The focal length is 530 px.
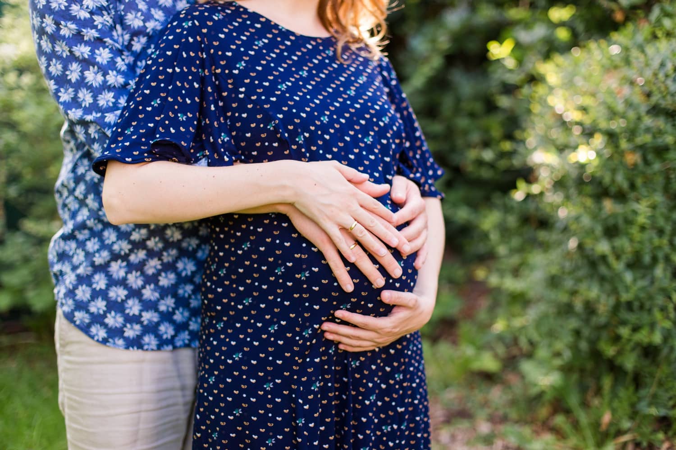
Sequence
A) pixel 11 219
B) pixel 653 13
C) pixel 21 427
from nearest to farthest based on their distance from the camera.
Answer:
pixel 653 13 < pixel 21 427 < pixel 11 219

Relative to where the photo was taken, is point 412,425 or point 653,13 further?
point 653,13

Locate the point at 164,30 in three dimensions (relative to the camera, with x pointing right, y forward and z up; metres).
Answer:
(-0.41, 1.25, 0.46)

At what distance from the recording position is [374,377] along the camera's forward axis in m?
1.37

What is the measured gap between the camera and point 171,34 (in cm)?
122

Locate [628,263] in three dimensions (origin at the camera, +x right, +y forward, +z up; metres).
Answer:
(1.25, 2.27, -0.17)

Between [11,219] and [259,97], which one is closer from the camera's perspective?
[259,97]

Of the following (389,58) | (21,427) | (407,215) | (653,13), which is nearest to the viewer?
(407,215)

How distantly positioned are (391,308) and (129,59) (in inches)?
35.7

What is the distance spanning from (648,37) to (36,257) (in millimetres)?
3227

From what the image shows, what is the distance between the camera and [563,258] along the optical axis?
252cm

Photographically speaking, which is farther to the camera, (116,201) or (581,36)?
(581,36)

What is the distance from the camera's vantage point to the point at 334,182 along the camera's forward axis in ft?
4.07

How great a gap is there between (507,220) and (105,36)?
2.44m

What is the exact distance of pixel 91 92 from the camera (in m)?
1.24

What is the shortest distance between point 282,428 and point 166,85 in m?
0.85

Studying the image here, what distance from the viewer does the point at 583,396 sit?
2605mm

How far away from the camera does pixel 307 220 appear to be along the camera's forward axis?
1.26 meters

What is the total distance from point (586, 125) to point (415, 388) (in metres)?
1.56

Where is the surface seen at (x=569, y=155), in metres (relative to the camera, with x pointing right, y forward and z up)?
(1.08, 2.46, 0.32)

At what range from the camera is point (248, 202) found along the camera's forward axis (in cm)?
120

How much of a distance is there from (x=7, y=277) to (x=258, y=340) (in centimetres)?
233

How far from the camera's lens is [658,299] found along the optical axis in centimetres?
212
